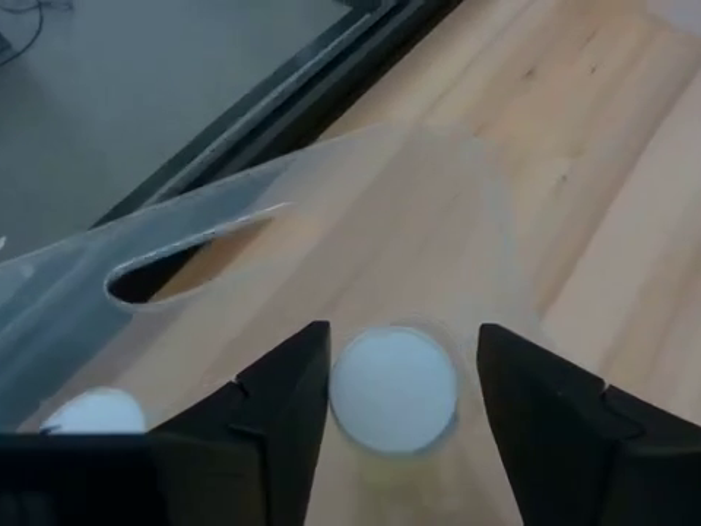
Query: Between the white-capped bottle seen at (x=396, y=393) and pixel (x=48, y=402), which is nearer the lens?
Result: white-capped bottle seen at (x=396, y=393)
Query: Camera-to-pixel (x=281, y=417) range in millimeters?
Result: 67
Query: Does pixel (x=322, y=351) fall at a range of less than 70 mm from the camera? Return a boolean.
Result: False
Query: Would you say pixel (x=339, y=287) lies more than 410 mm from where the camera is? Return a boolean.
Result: False
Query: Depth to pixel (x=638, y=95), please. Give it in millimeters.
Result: 218
